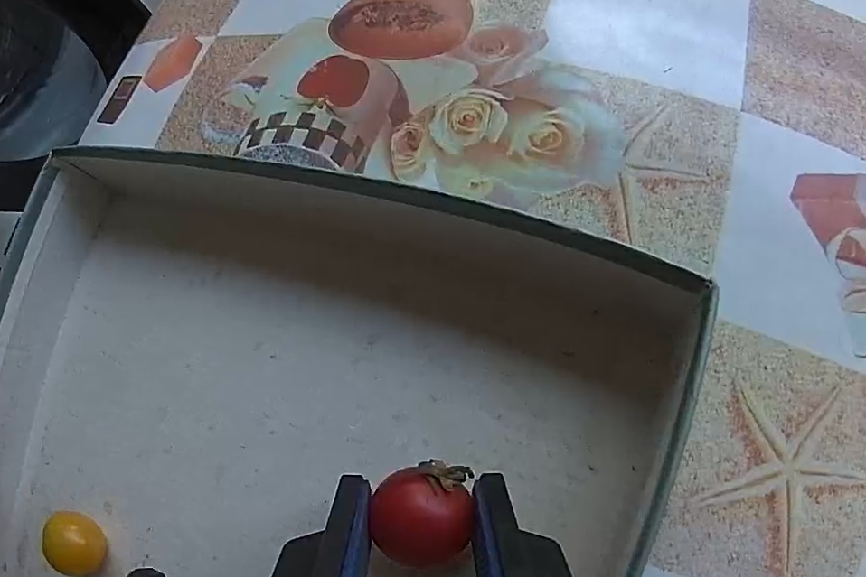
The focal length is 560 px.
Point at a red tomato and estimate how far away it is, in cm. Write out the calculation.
Position in the image: (418, 505)
Endpoints: (421, 464), (421, 566)
Span in the image = 566 - 464 = 102 px
Real span ~ 2.2 cm
Depth = focal length * real span / span in the image = 560 * 2.2 / 102 = 12.1 cm
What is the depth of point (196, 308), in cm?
16.3
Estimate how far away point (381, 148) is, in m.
0.158
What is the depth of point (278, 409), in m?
0.148
